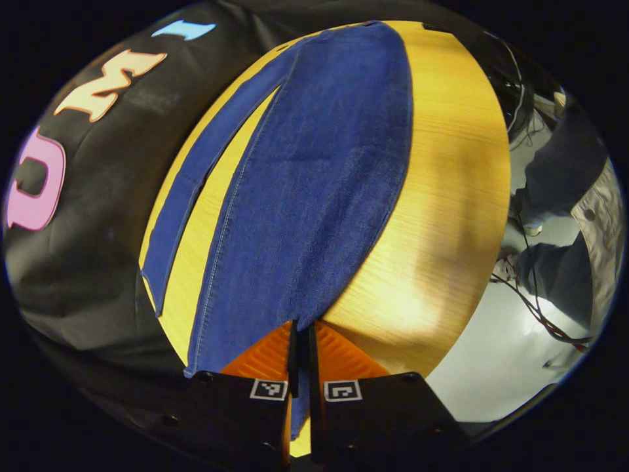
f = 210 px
Query: Roughly how far is the wooden table at pixel (457, 197) from the surface at (462, 166) in the actual scene? (in millimetres) No need to be exact.
Result: Roughly 25 mm.
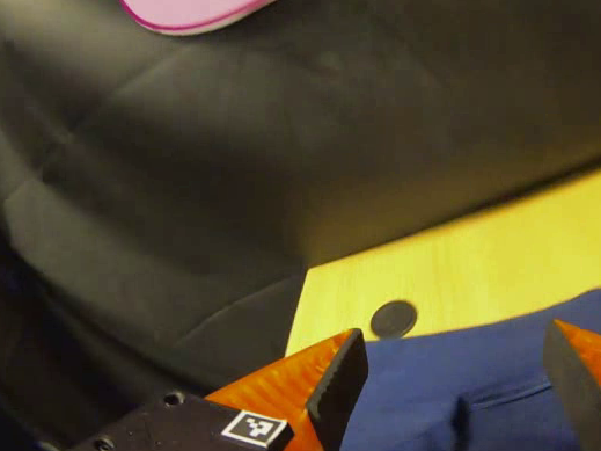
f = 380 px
Query: Roughly how far is the surface at (226, 119) from the table at pixel (591, 240) in the actual scene? (in millimetres) No need to be exact.
Result: Roughly 426 mm.
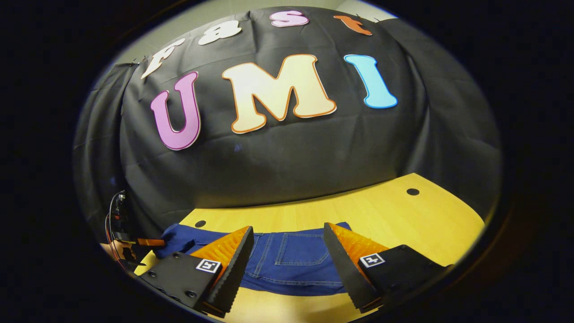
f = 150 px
Query: Roughly how far is the waist at pixel (291, 255) from the surface at (247, 102) in the actual scene? (in millimetres) No need to be exact.
Result: Roughly 510 mm.
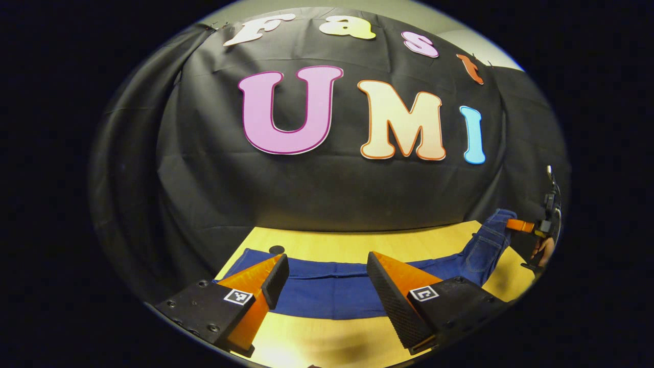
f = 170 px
Query: Roughly how far is the surface at (295, 247) from the wooden table at pixel (357, 245) in the actual scene? (in millimetres) No need to be exact.
Result: Roughly 232 mm.
